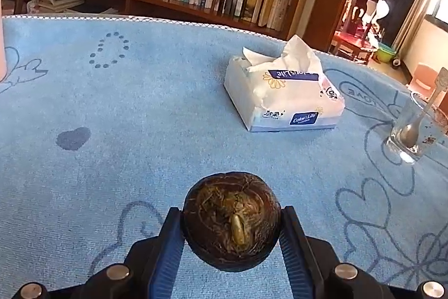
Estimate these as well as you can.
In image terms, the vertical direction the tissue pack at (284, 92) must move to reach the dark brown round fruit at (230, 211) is down.
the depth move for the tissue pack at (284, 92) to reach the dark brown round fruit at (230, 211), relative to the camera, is closer
